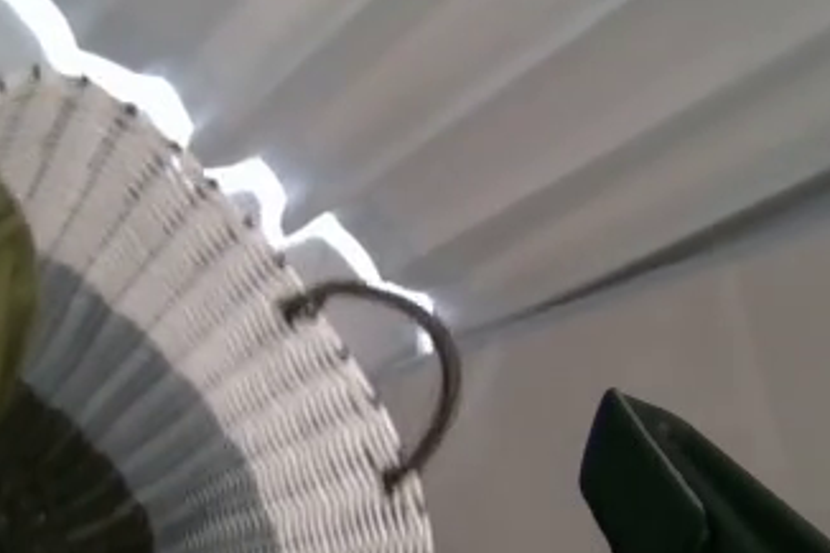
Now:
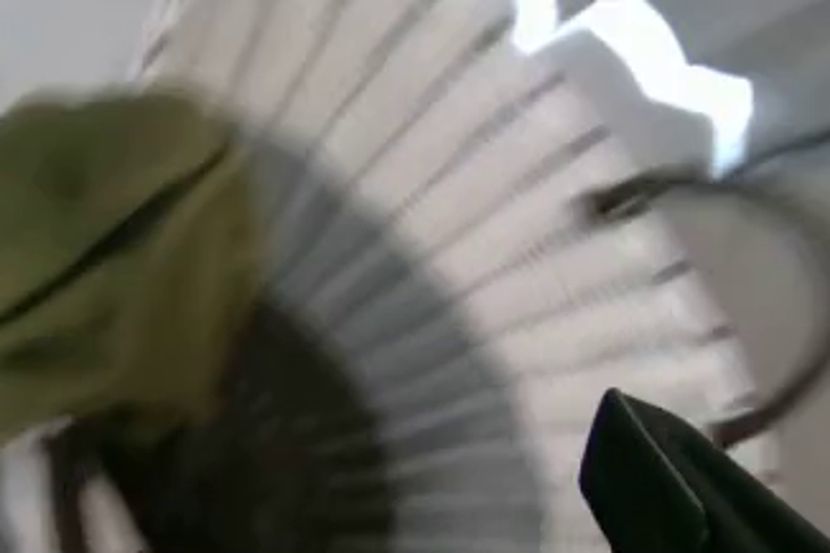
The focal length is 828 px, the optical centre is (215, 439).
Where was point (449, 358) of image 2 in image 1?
[197, 448]
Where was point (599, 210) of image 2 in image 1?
[289, 313]
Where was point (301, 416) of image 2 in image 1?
[76, 518]
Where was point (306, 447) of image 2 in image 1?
[81, 547]
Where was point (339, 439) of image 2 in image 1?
[110, 536]
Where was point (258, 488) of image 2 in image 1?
out of view
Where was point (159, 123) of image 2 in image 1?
out of view
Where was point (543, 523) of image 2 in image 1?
out of view
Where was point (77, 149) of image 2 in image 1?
out of view
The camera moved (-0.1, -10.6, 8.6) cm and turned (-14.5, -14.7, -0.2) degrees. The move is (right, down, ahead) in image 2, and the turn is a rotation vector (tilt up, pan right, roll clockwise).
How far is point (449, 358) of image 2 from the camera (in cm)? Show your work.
In image 1: (197, 448)
Lens distortion: small
Corrected for the turn = (197, 448) rotated by (14.5, 14.7, 0.2) degrees = (417, 231)
Shift in y = 231 − 358 = -127 px
Pixels from centre = 231 − 439 = -208 px
Depth = (focal length × move down − pixels from centre × move ahead) ÷ shift = (828 × (-10.6) − (-208) × 8.6) ÷ (-127) = (-8776.8 − (-1788.8)) ÷ (-127) = -6988 ÷ (-127) = 55.0 cm
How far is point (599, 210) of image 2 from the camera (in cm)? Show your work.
In image 1: (289, 313)
Lens distortion: small
Corrected for the turn = (289, 313) rotated by (14.5, 14.7, 0.2) degrees = (530, 69)
Shift in y = 69 − 210 = -141 px
Pixels from centre = 69 − 439 = -370 px
Depth = (focal length × move down − pixels from centre × move ahead) ÷ shift = (828 × (-10.6) − (-370) × 8.6) ÷ (-141) = (-8776.8 − (-3182)) ÷ (-141) = -5594.8 ÷ (-141) = 39.7 cm
